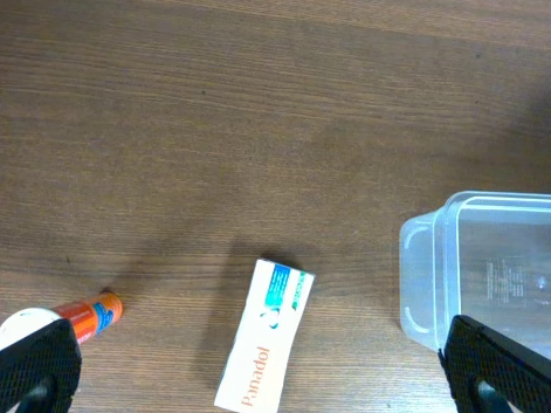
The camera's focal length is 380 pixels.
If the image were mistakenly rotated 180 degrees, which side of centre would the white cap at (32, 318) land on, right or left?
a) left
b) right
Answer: b)
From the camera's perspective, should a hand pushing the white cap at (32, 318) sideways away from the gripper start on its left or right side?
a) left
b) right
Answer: b)
